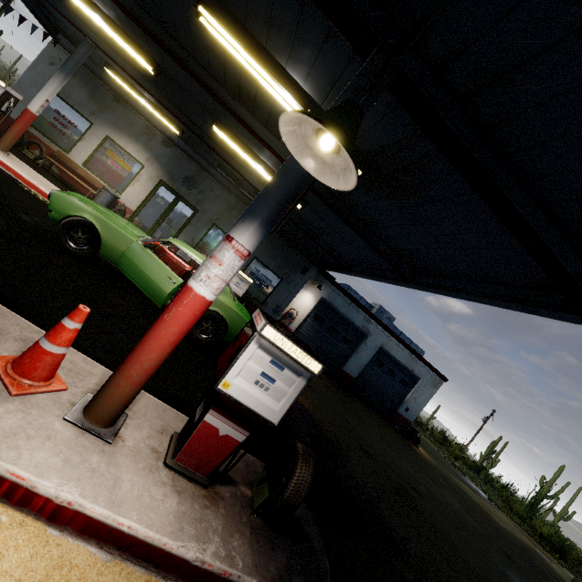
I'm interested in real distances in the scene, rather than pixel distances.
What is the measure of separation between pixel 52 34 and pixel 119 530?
15.6 meters

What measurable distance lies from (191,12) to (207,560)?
248 inches

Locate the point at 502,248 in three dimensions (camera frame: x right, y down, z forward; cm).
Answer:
(282, -57, 389)

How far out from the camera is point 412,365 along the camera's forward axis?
1716 cm

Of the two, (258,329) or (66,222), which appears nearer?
(258,329)

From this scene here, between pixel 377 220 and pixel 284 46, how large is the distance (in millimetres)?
3300

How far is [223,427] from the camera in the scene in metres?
2.56

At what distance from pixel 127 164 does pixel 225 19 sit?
10313 millimetres

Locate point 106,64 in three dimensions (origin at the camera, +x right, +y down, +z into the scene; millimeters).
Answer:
(-6046, -7426, 9609)

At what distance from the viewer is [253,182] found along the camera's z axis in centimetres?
930

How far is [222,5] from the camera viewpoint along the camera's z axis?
3.63 metres

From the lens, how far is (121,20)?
6040 mm

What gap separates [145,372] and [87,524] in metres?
0.98

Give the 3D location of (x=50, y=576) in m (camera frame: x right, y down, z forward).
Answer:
(-1.31, 1.56, 1.59)

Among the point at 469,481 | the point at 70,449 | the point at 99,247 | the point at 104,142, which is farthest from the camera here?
the point at 469,481

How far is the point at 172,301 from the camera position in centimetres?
241

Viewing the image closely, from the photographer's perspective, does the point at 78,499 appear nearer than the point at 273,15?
Yes

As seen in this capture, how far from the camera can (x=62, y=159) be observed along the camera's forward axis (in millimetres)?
11282

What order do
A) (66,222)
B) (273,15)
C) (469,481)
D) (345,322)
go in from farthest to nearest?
(469,481) > (345,322) > (66,222) > (273,15)

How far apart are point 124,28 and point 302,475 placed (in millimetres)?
8978

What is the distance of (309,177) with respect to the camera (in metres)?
2.47

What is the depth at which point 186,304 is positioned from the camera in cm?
236

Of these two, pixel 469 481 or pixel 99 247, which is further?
pixel 469 481
